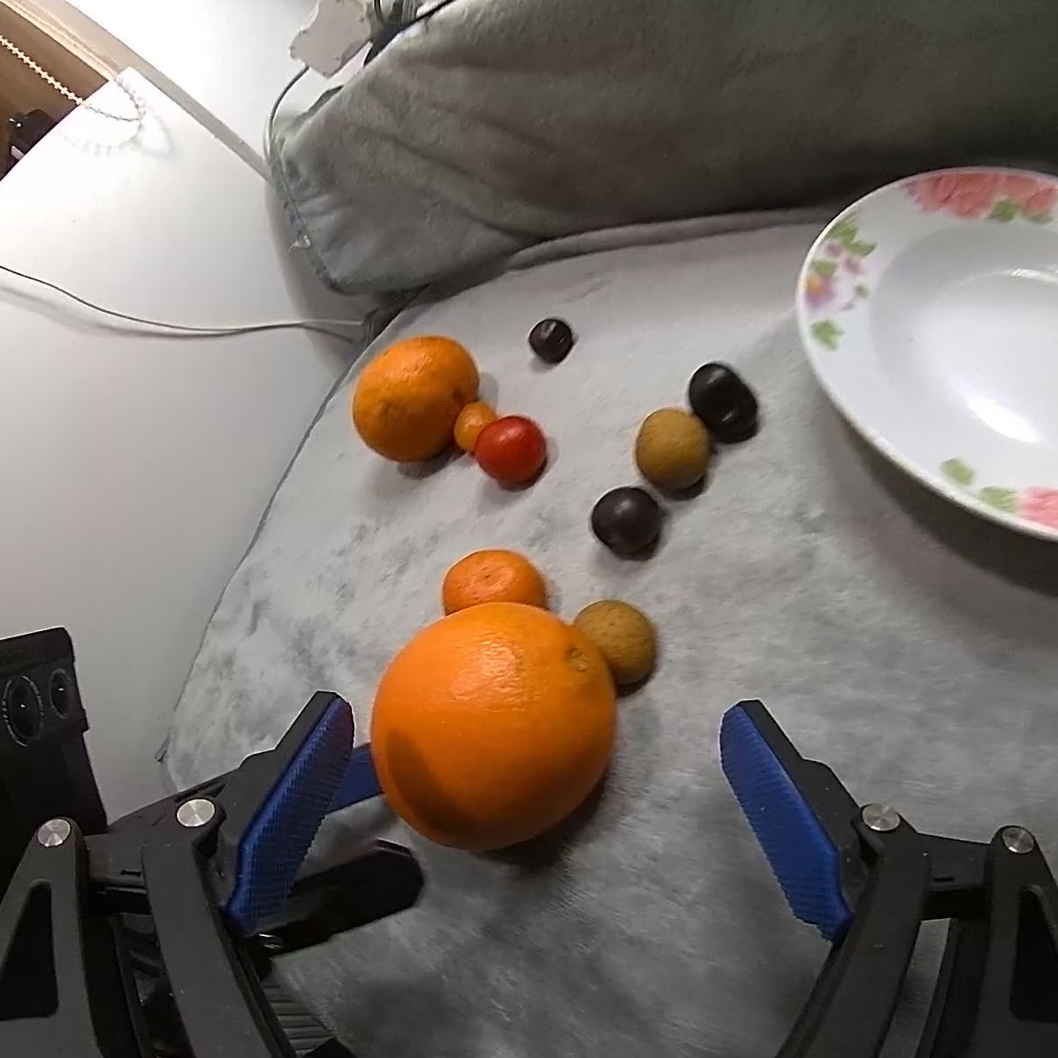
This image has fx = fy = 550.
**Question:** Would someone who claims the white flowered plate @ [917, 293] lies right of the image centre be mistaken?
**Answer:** No.

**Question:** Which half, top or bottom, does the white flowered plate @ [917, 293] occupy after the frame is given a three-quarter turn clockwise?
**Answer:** Top.

